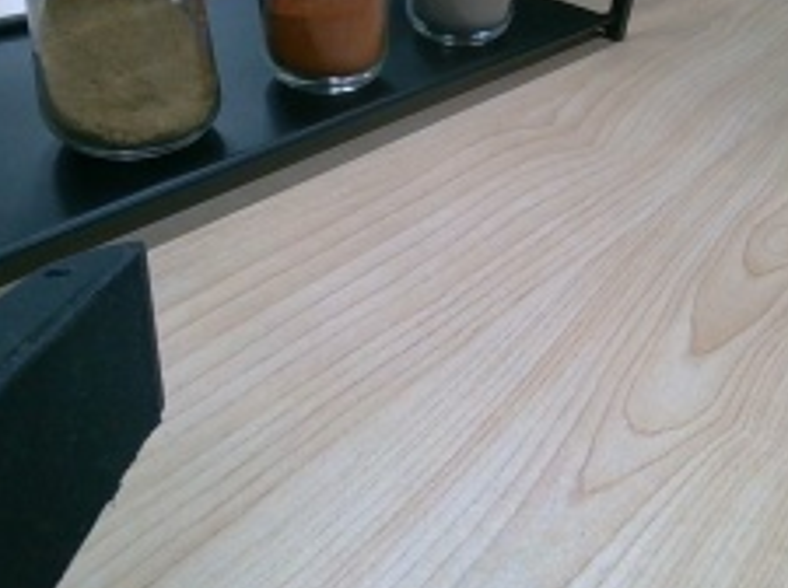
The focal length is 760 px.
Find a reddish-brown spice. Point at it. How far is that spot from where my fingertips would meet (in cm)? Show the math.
Where the fingertips would meet: at (492, 276), depth ≈ 11.4 cm
Reddish-brown spice: at (327, 8), depth ≈ 34.1 cm
Forward = object depth - fingertip depth = 34.1 - 11.4 = 22.7 cm
Right of the fingertips ≈ -5.5 cm
Down from the fingertips ≈ -10.5 cm
Straight-line distance = sqrt(forward^2 + right^2 + down^2) = sqrt(22.7^2 + (-5.5)^2 + (-10.5)^2) = 25.6 cm
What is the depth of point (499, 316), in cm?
25.5
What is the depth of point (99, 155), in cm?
29.4
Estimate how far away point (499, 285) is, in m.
0.269
